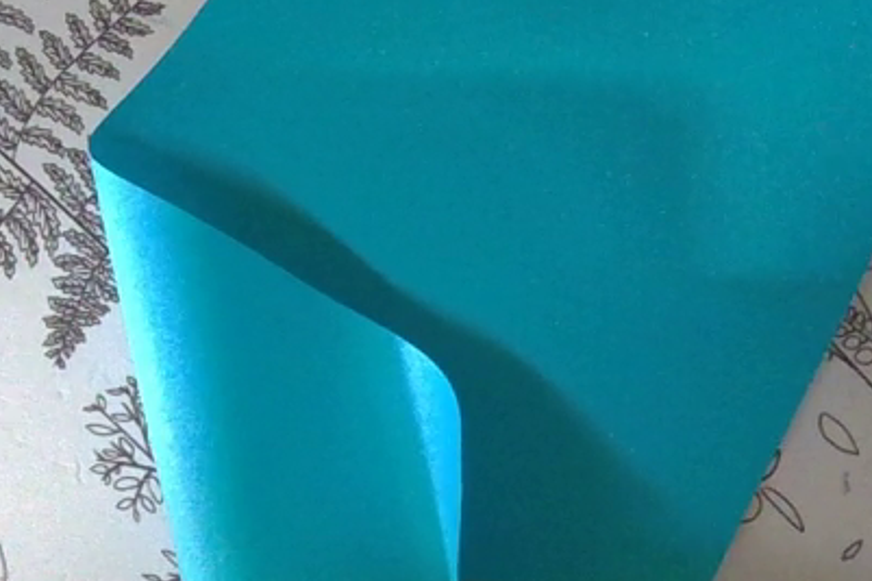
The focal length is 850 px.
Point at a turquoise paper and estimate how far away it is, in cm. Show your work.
Location: (592, 144)
Opposite edges: (175, 45), (816, 362)
Size in the image = sqrt((816 - 175)^2 + (362 - 45)^2) = 715 px
True size ≈ 9.7 cm
Depth = focal length * true size / size in the image = 850 * 9.7 / 715 = 11.5 cm
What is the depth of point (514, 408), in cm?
10.6
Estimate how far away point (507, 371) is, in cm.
10.7
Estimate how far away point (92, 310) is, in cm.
11.3
